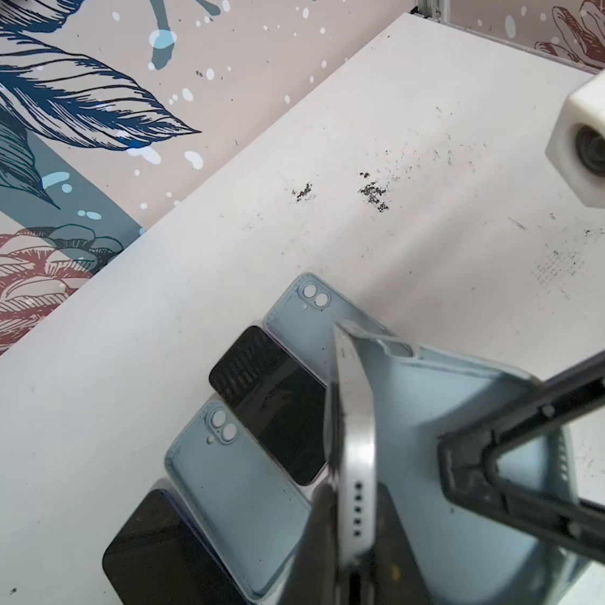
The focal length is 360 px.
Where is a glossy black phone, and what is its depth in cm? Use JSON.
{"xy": [272, 393], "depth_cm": 34.0}
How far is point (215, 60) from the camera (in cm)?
46.0
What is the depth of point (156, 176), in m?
0.485
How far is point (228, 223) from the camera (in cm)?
46.5
